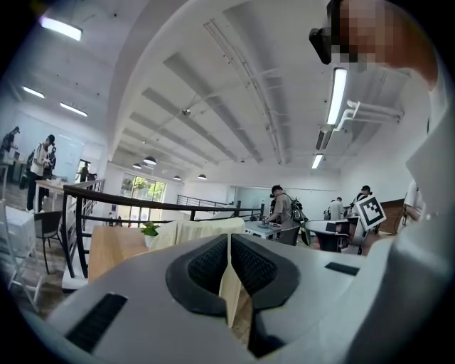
How far does the camera sit from the garment @ (202, 230), in m? Number only.
0.26

How far does the camera sit from the spot at (142, 111), in m? Number only.
2.93

How far does the camera sit from the spot at (185, 226), in m? Number only.
0.27

How far does the camera sit from the spot at (275, 116), in m? Number only.
2.46

How far does the camera sit from the spot at (163, 89), in m? Number only.
2.17

How far does the camera sit from the spot at (273, 174), in m? Number only.
5.60

What is the Euclidean distance between the spot at (185, 226) and the garment @ (202, 230), in m? Number only.
0.05

Camera-to-spot at (283, 209) range, in m? Number only.
1.71

